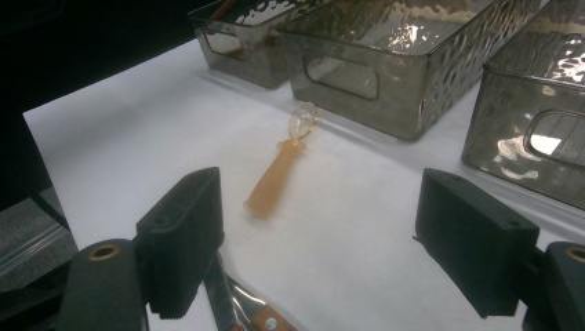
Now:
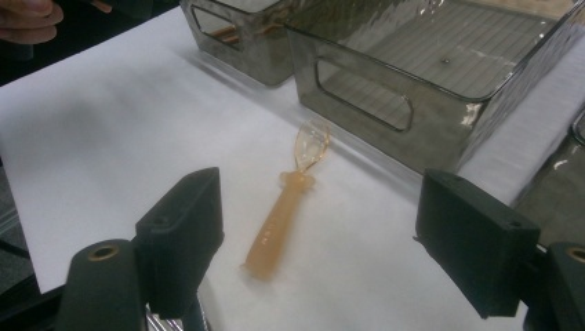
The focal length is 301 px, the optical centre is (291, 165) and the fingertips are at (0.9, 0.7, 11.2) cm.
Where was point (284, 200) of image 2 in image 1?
[280, 160]
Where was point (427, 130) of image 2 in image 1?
[391, 94]
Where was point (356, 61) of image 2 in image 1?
[334, 47]
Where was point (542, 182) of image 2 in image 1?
[476, 118]
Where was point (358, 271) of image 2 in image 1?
[343, 206]
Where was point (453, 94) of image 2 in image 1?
[404, 54]
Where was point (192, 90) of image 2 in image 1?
[202, 98]
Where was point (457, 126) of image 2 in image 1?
[412, 84]
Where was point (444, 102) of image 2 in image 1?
[400, 64]
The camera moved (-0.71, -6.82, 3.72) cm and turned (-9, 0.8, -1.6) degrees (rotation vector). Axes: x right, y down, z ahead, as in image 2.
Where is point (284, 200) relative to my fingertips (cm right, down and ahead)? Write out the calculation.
In image 1: (280, 160)
Lens distortion: small
Corrected for the turn = (280, 160) rotated by (9, -0.8, 1.6) degrees = (276, 112)
Parallax in y = 112 - 200 = -88 px
Pixels from centre = 112 - 165 = -53 px
Depth = (focal length * move down - pixels from centre * move ahead) / parallax = (301 * (-6.82) - (-53) * 3.72) / (-88) = (-2052.82 - (-197.16)) / (-88) = -1855.66 / (-88) = 21.1 cm
Right of the camera = (x - centre x) * depth / focal length = (284 - 291) * 21.1 / 301 = -0.5 cm
Down from the camera = (y - centre y) * depth / focal length = (200 - 165) * 21.1 / 301 = 2.5 cm
Offset = (right, down, depth) - fingertips = (-0.5, 2.5, 21.1) - (0.9, 0.7, 11.2) = (-1.4, 1.8, 9.9) cm
Between the fingers? no
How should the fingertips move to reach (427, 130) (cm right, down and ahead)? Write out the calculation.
In image 1: (391, 94)
Lens distortion: small
Corrected for the turn = (391, 94) rotated by (9, -0.8, 1.6) degrees = (394, 45)
Parallax in y = 45 - 130 = -85 px
Pixels from centre = 45 - 165 = -120 px
Depth = (focal length * move down - pixels from centre * move ahead) / parallax = (301 * (-6.82) - (-120) * 3.72) / (-85) = (-2052.82 - (-446.4)) / (-85) = -1606.42 / (-85) = 18.9 cm
Right of the camera = (x - centre x) * depth / focal length = (427 - 291) * 18.9 / 301 = 8.5 cm
Down from the camera = (y - centre y) * depth / focal length = (130 - 165) * 18.9 / 301 = -2.2 cm
Offset = (right, down, depth) - fingertips = (8.5, -2.2, 18.9) - (0.9, 0.7, 11.2) = (7.6, -2.9, 7.7) cm
Between the fingers? no
